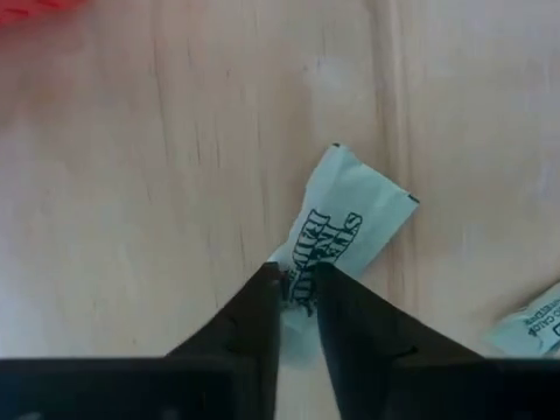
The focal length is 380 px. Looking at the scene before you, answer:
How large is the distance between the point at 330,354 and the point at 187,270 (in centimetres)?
4.8

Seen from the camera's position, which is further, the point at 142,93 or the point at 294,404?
the point at 294,404

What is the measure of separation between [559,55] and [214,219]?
0.342 ft

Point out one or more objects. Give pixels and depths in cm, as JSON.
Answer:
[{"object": "wrapper", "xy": [356, 200], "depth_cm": 10.5}]

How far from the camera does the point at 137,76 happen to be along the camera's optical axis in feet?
0.321

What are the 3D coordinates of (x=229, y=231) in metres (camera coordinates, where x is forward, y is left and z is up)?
(0.109, 0.015, -0.006)

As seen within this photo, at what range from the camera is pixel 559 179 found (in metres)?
0.113

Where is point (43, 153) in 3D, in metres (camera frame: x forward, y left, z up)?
(0.100, 0.065, 0.016)

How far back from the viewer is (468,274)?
118mm

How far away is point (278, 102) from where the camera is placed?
102 millimetres

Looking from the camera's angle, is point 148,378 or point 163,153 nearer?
point 148,378

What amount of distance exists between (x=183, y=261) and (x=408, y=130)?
7.4cm

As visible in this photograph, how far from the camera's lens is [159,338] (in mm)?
116

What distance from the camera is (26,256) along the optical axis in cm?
10.7

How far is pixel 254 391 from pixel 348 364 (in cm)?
3.4

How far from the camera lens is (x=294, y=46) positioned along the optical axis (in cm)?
9.9

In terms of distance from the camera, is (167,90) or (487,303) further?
(487,303)

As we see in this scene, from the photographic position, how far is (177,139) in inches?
4.03
